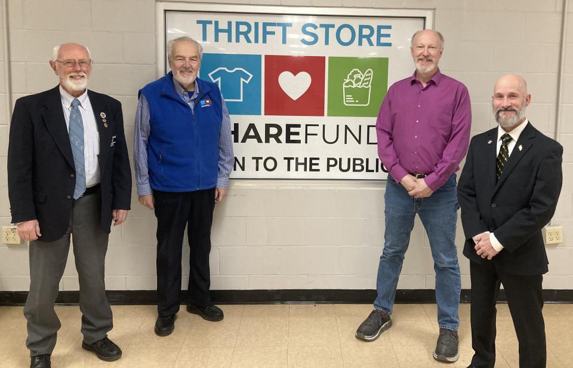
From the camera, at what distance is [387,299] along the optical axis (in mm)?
2998

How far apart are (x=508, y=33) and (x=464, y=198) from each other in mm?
1570

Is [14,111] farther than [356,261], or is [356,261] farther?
[356,261]

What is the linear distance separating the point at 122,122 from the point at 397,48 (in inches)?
71.1

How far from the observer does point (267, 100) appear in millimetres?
3244

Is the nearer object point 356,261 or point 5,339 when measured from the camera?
point 5,339

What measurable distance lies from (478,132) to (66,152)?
8.30 ft

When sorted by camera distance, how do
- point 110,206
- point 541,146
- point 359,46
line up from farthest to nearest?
point 359,46, point 110,206, point 541,146

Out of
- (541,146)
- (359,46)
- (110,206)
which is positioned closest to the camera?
(541,146)

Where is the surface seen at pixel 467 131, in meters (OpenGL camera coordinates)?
(0.97, 0.28, -2.63)

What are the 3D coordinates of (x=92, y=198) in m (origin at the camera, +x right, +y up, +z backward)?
(-0.99, -0.07, -2.51)

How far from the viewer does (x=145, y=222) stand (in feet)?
10.8

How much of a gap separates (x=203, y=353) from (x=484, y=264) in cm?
155

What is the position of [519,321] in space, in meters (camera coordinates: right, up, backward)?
(1.00, -0.59, -2.10)

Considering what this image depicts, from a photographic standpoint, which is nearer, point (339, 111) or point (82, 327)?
point (82, 327)

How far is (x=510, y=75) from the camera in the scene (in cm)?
211

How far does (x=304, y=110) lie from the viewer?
3.26m

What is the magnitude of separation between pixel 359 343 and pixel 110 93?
2.20 meters

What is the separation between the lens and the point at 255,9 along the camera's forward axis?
3143 mm

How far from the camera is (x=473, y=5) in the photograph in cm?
317

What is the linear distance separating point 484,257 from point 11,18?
120 inches

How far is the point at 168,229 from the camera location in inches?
117

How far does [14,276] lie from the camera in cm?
330
